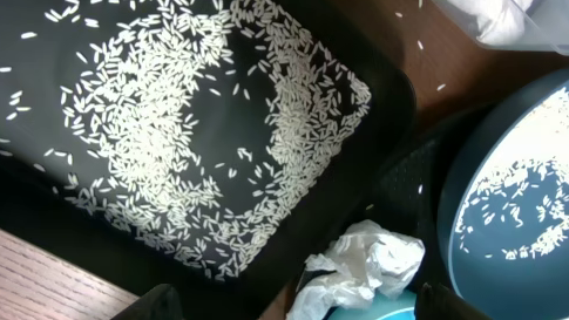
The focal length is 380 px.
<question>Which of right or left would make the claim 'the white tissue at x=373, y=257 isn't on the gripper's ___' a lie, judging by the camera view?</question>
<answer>right</answer>
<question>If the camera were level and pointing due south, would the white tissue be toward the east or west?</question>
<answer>west</answer>
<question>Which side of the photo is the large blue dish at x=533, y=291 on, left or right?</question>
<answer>right</answer>
